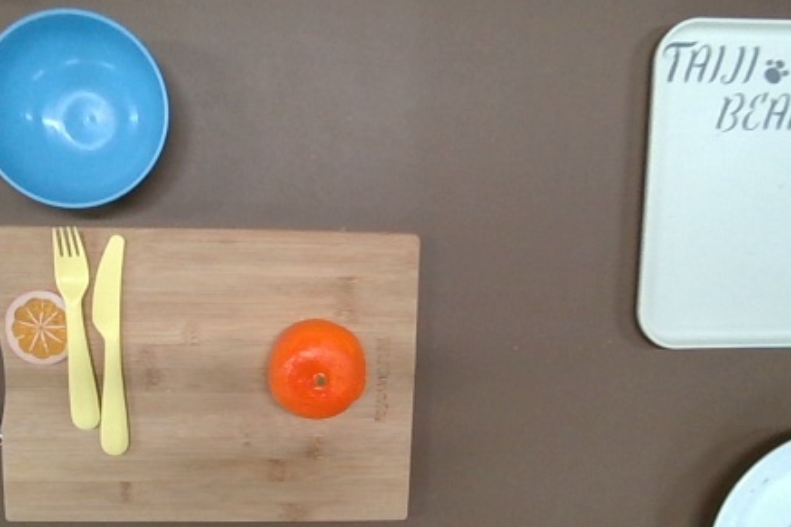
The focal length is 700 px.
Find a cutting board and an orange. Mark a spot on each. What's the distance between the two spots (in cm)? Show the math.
Cutting board: pixel (218, 451), depth ≈ 56.6 cm
Orange: pixel (319, 373), depth ≈ 50.5 cm
Offset in the image plane ≈ 10.6 cm
Depth offset = 56.6 - 50.5 = 6.1 cm
Total distance = √(offset in the image plane² + depth offset²) = √(10.6² + 6.1²) = 12.2 cm
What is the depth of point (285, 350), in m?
0.515
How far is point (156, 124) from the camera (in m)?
0.508
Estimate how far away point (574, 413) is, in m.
0.596
